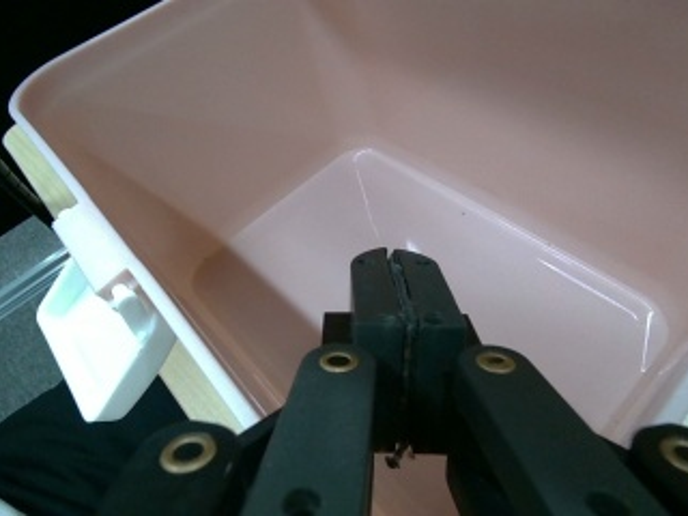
From where this photo was taken, how far away is the empty box located at [540, 138]? Round it.

Its depth is about 19 cm.

Say how far the surface at [437, 424] is from the surface at [471, 226]. Round it.

Best guess: 18 cm.

What's farther from the viewpoint: the surface at [433, 368] or the surface at [592, 158]?

The surface at [592, 158] is farther.

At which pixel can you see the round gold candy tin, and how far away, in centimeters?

No round gold candy tin in view, so I can't say.

